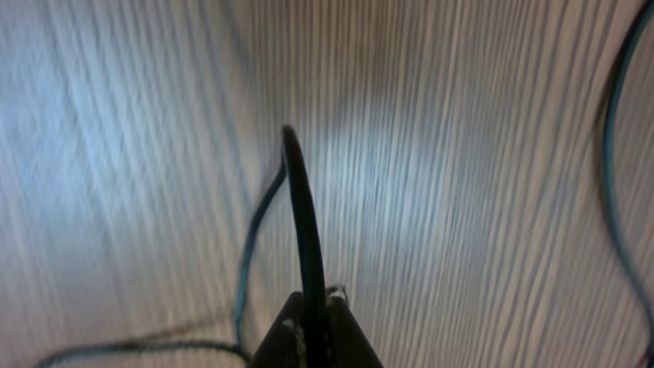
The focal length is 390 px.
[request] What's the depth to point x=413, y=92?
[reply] 17.7 cm from the camera.
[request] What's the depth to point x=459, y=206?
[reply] 20.0 cm from the camera.
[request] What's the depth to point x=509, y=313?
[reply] 22.8 cm from the camera.
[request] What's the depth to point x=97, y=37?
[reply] 16.5 cm from the camera.
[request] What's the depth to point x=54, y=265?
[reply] 21.0 cm from the camera.
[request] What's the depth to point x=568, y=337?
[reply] 23.6 cm from the camera.
